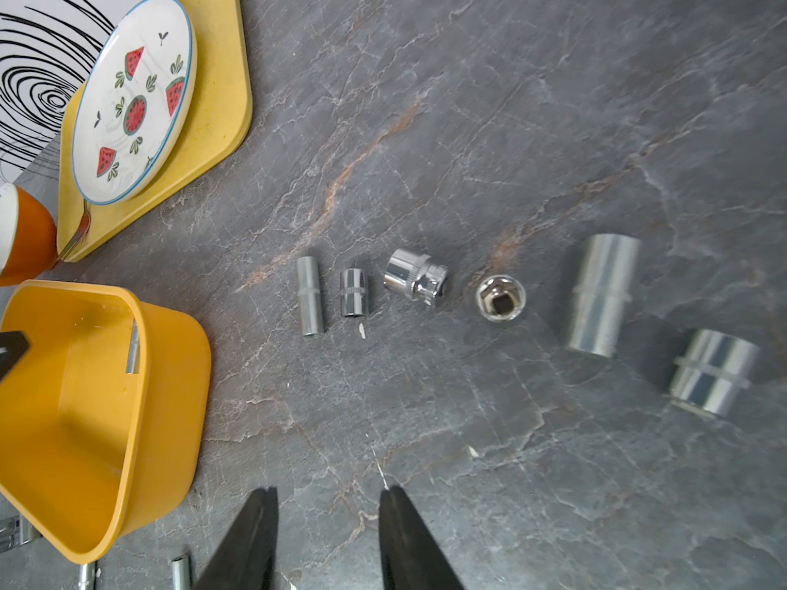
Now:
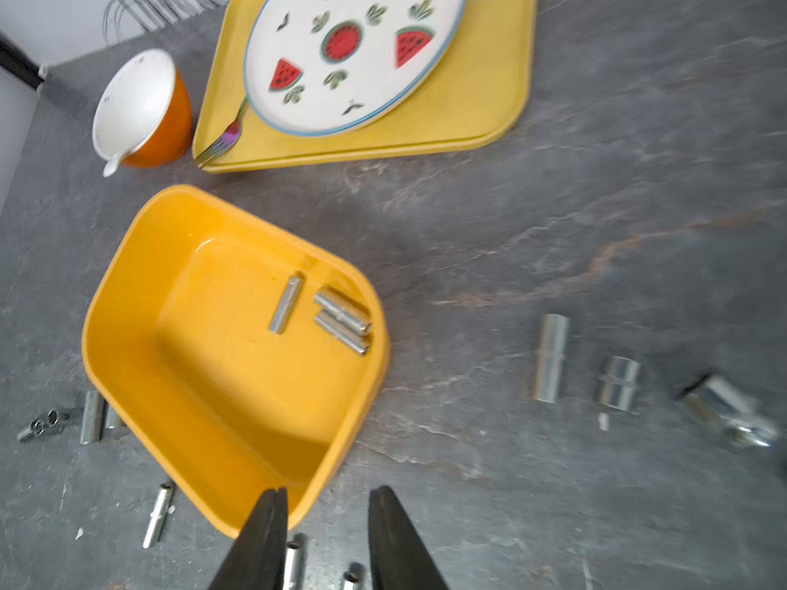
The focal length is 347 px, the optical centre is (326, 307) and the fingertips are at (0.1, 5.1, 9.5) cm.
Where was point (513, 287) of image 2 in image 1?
[282, 250]
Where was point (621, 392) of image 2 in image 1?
[354, 298]
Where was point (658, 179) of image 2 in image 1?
[351, 114]
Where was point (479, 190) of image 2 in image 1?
[246, 184]
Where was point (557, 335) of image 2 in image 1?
[307, 274]
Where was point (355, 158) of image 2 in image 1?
[161, 199]
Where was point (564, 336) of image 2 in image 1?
[312, 272]
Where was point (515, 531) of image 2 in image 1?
[326, 460]
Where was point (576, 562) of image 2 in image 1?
[371, 466]
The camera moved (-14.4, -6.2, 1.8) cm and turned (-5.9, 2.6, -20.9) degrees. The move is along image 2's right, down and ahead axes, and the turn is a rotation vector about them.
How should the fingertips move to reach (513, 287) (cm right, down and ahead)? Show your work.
Match in image 1: (282, 250)
Lens distortion: small
Corrected for the turn = (282, 250) rotated by (5.9, -2.6, 20.9) degrees = (296, 198)
Shift in x = 296 - 513 = -217 px
Pixels from centre = 296 - 326 = -30 px
Depth = (focal length * move right - pixels from centre * move ahead) / shift = (347 * (-14.4) - (-30) * 1.8) / (-217) = (-4996.8 - (-54)) / (-217) = -4942.8 / (-217) = 22.8 cm
Right of the camera = (x - centre x) * depth / focal length = (513 - 326) * 22.8 / 347 = 12.3 cm
Down from the camera = (y - centre y) * depth / focal length = (287 - 307) * 22.8 / 347 = -1.3 cm
Offset = (right, down, depth) - fingertips = (12.3, -1.3, 22.8) - (0.1, 5.1, 9.5) = (12.2, -6.4, 13.3) cm
Would the fingertips close on that exact spot? no
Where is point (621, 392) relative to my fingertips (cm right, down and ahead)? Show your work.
Match in image 1: (354, 298)
Lens distortion: small
Corrected for the turn = (354, 298) rotated by (5.9, -2.6, 20.9) degrees = (347, 271)
Shift in x = 347 - 621 = -274 px
Pixels from centre = 347 - 326 = 21 px
Depth = (focal length * move right - pixels from centre * move ahead) / shift = (347 * (-14.4) - 21 * 1.8) / (-274) = (-4996.8 - 37.8) / (-274) = -5034.6 / (-274) = 18.4 cm
Right of the camera: about 15.7 cm
Down from the camera: about 4.2 cm
Offset = (right, down, depth) - fingertips = (15.7, 4.2, 18.4) - (0.1, 5.1, 9.5) = (15.6, -0.9, 8.9) cm
Would the fingertips close on that exact spot? no
